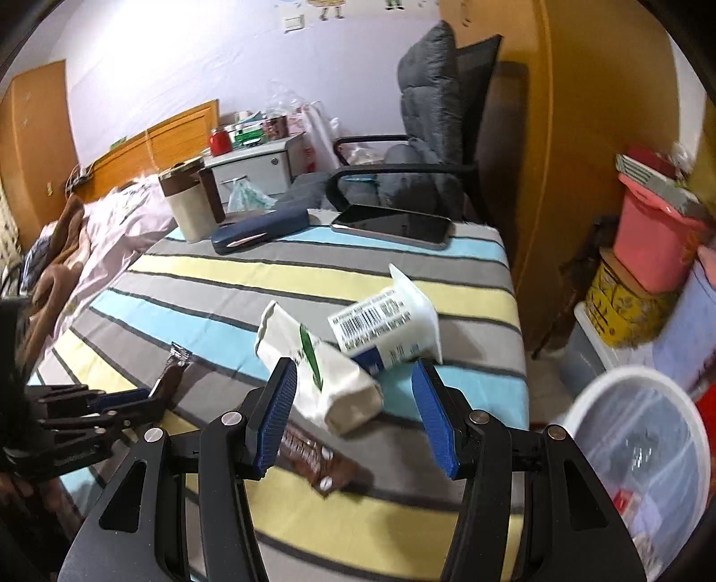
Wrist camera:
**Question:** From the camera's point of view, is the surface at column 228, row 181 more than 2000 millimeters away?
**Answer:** no

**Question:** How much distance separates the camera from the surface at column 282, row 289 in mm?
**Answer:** 283

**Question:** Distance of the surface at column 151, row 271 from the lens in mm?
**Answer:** 354

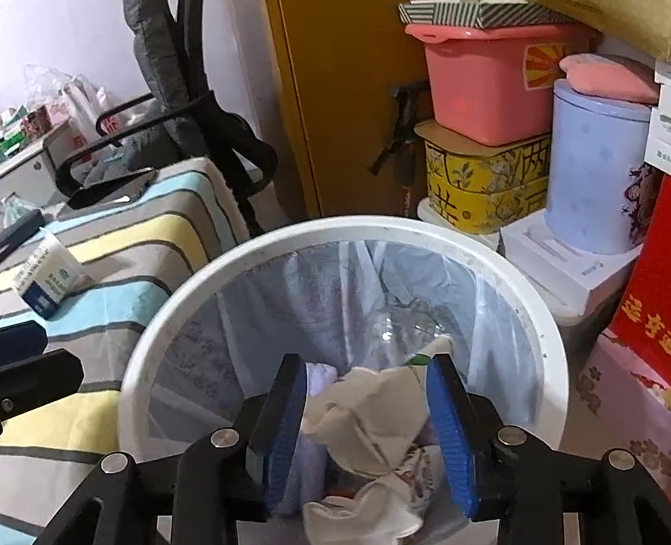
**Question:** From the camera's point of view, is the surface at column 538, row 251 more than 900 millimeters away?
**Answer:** no

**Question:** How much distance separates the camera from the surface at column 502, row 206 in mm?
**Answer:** 625

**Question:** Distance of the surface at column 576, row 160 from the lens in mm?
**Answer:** 455

